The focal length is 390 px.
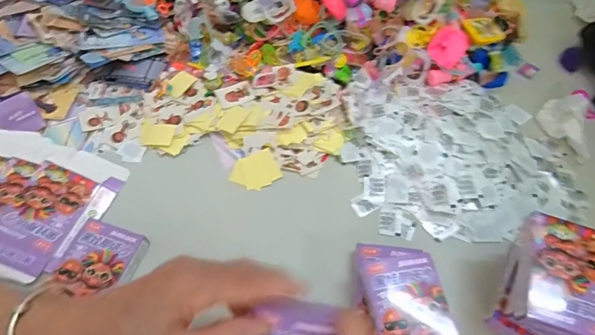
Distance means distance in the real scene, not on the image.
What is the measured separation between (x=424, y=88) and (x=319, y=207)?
215mm

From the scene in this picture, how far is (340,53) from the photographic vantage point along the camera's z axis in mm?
542

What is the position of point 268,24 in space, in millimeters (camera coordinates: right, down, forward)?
(-41, -202, 553)

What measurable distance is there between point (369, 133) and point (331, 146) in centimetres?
4.8

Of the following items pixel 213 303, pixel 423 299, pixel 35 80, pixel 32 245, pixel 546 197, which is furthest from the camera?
pixel 35 80

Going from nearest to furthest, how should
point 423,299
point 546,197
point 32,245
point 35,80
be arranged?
1. point 423,299
2. point 32,245
3. point 546,197
4. point 35,80

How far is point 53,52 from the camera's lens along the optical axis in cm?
51.3

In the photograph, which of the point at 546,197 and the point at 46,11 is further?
the point at 46,11

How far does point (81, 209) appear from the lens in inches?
16.70

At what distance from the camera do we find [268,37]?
1.823 ft

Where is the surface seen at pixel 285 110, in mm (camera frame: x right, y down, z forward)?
(-15, -71, 479)

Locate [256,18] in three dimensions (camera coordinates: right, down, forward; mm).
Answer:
(-56, -203, 530)

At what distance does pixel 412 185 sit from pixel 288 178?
0.141 m

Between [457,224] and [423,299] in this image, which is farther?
[457,224]

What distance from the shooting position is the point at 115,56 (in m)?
0.513

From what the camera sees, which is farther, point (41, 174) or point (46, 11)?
point (46, 11)

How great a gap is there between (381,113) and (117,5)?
0.415m

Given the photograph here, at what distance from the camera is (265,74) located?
0.519 metres

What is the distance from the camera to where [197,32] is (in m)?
0.555

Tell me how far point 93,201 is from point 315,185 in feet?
0.818

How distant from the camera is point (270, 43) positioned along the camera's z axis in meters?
0.546

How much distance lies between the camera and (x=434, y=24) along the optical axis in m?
0.509

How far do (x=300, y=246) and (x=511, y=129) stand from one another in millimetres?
285
